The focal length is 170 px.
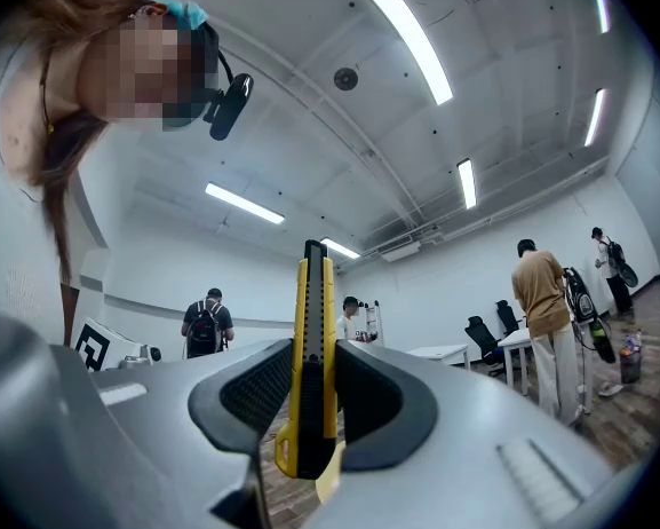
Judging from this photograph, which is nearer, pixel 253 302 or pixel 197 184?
pixel 197 184

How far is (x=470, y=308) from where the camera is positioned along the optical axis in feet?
8.99

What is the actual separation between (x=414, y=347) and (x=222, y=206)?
4571mm

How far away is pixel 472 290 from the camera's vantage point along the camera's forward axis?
2.77 meters

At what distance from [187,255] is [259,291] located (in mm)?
1460

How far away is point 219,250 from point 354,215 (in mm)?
2625

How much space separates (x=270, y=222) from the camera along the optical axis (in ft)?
9.95

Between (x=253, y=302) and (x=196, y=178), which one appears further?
(x=253, y=302)

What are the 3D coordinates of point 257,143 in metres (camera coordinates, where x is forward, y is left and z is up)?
(1.752, 0.873, 1.494)

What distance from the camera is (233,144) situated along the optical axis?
1.68m

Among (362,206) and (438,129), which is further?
(362,206)

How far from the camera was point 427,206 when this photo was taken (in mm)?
3226

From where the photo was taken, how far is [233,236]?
3.04m

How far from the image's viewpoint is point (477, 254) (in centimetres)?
280.4

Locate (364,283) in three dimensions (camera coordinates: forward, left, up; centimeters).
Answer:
(449.9, -90.3, -49.7)

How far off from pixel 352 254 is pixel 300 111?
8.376 ft

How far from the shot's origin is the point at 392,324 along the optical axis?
147.18 inches

